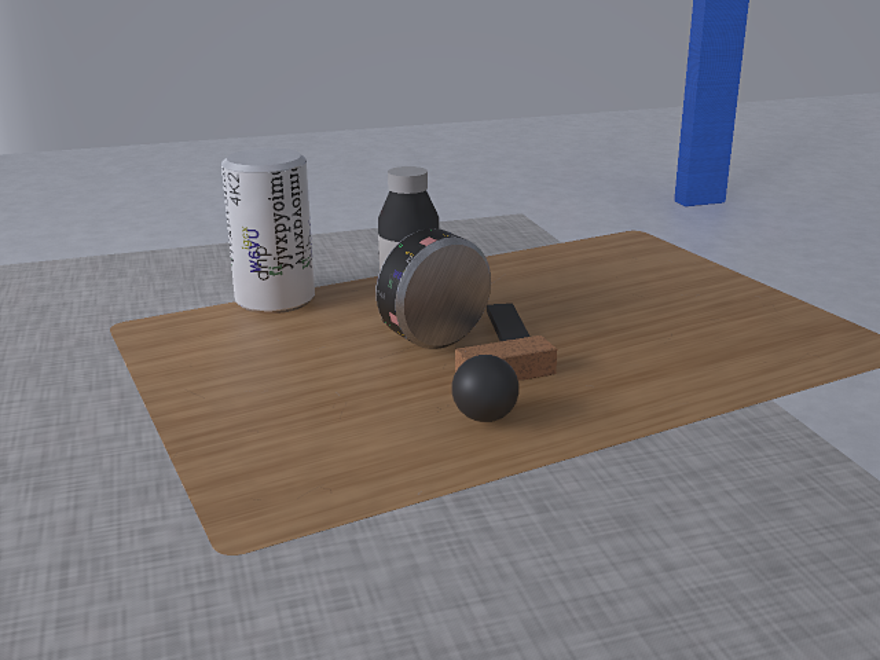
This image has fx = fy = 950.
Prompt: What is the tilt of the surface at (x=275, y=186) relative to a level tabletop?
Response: 90 deg.

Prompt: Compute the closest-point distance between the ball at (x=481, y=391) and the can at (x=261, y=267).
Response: 20.9 cm.

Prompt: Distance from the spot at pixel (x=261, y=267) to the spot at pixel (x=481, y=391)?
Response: 25.3 cm.

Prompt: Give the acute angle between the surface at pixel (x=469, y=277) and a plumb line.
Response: 0 deg.

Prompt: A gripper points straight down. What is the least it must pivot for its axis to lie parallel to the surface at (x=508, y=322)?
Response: 90 deg.

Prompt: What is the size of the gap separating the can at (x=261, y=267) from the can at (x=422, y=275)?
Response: 9.8 cm.

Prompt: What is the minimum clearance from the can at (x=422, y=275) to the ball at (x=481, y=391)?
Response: 7.8 cm.

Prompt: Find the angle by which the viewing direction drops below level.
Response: 24 deg.

